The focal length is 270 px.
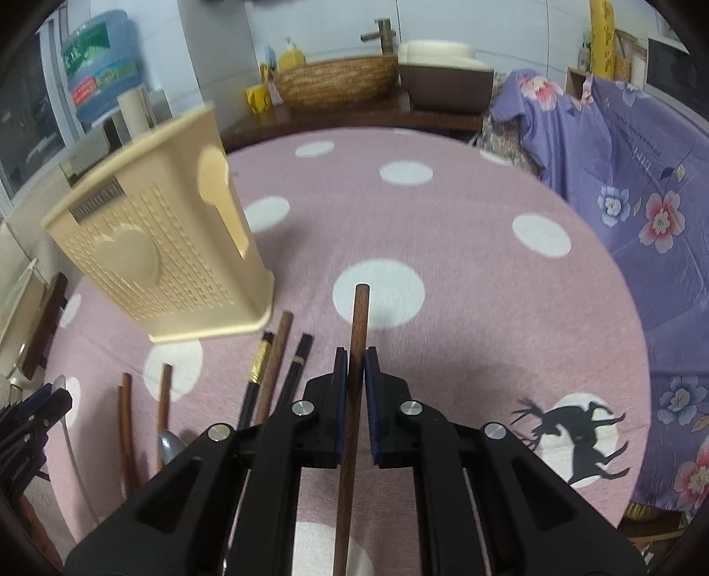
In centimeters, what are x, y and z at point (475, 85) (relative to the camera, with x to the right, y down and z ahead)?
(26.8, -44.7, 44.0)

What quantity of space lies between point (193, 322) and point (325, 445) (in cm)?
17.1

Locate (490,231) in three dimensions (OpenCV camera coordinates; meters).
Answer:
(0.133, -0.054, 0.241)

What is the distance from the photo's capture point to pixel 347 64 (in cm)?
50.3

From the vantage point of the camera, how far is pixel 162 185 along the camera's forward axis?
9.9 cm

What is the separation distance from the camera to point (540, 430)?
12.3 cm

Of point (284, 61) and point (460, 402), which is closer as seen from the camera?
point (460, 402)

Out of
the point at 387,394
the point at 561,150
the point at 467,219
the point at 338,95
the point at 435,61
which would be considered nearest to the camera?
the point at 387,394

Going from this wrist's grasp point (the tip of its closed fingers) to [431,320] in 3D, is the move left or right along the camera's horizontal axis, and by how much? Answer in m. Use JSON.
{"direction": "right", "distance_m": 0.054}

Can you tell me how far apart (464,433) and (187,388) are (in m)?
0.20

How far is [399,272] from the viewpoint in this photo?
0.22 metres

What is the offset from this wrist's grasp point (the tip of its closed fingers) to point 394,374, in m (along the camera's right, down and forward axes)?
(0.024, 0.019, 0.037)

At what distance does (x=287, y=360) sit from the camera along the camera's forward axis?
0.18 metres

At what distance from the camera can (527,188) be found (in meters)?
0.29

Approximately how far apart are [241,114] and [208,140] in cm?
94.7

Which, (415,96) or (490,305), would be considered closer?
(490,305)

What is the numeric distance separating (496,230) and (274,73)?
738mm

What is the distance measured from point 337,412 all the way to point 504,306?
0.531 ft

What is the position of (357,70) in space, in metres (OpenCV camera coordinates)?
(0.007, -0.538, 0.521)

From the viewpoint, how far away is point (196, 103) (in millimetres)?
612

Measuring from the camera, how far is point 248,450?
0.215 ft

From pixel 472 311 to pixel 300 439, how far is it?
15.9cm

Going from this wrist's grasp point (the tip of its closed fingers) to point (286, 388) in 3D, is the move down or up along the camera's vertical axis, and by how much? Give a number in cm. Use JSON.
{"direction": "down", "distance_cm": 2.9}

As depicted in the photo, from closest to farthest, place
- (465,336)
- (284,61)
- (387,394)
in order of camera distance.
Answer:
(387,394), (465,336), (284,61)

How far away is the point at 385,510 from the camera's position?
0.365ft

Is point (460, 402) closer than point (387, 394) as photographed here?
No

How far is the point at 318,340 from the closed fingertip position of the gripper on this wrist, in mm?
65
